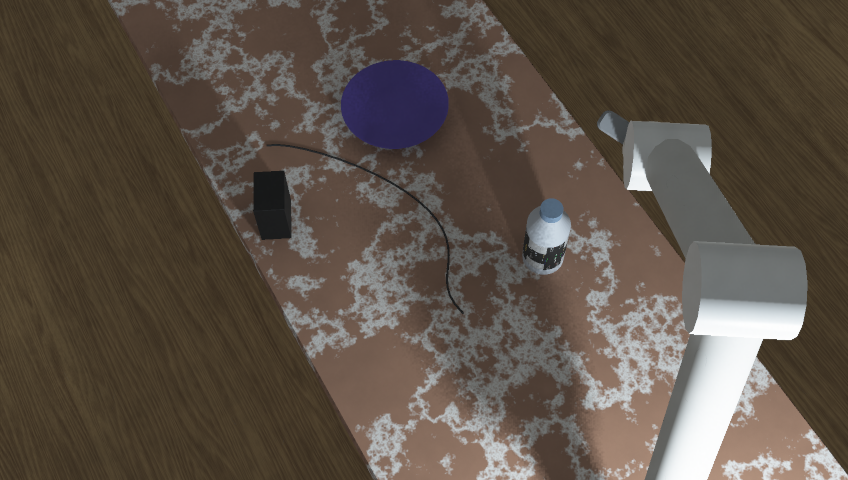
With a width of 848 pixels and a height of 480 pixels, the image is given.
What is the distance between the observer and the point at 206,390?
232.5 centimetres

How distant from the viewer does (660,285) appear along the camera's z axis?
1507 mm

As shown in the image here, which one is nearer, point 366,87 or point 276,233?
point 276,233

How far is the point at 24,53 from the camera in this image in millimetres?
2759

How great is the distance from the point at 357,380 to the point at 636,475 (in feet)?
1.255

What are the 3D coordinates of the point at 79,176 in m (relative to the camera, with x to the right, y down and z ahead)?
(-0.822, -0.152, 2.584)

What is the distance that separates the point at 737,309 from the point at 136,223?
6.358 ft

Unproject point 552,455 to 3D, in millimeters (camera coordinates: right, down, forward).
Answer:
(166, 278, 1394)

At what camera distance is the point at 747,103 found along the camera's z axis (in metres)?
2.664

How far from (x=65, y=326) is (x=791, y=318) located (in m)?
1.920

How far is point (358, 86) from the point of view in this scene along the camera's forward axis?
5.428 feet

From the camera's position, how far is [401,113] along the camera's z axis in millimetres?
1644

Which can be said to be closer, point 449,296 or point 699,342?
point 699,342

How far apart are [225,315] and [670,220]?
159.0cm

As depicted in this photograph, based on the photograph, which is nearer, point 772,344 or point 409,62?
point 409,62

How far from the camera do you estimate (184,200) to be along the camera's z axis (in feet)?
8.364

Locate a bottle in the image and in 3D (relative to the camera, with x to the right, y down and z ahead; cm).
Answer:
(546,237), at (16.2, -0.3, 143.0)

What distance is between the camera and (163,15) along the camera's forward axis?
1.743 metres
